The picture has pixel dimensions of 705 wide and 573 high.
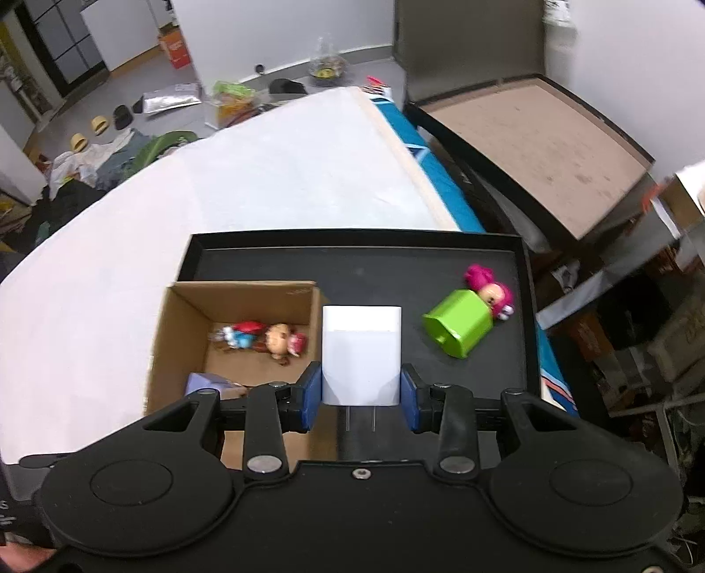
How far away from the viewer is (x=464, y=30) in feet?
1.61

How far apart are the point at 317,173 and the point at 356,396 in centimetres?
38.5

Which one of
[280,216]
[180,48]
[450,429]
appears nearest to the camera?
[450,429]

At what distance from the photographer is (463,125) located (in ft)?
1.66

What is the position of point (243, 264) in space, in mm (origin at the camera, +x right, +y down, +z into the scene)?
(-150, -34, 397)

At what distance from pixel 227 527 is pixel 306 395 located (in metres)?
0.06

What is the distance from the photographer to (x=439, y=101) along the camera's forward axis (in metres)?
0.51

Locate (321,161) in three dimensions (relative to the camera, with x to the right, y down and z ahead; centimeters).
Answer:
(-5.8, -18.9, 45.2)

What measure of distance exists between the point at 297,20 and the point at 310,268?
1.30 metres

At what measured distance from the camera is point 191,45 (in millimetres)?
936

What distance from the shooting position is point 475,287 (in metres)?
0.34

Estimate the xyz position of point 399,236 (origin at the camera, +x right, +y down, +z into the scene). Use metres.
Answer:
(0.044, -0.062, 0.370)

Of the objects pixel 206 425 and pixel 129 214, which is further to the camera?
pixel 129 214

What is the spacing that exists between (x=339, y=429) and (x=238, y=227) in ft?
0.95

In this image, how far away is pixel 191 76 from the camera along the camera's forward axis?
4.558ft

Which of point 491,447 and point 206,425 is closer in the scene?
point 206,425

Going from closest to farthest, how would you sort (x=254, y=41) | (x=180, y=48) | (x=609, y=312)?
(x=609, y=312) < (x=254, y=41) < (x=180, y=48)

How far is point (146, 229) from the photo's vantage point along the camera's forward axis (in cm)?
43.1

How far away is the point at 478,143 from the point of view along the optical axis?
0.48 metres

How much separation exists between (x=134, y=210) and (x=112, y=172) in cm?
110.5

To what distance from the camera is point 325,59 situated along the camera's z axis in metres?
1.15

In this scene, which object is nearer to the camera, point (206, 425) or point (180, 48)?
point (206, 425)

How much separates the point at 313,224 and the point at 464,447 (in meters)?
0.38
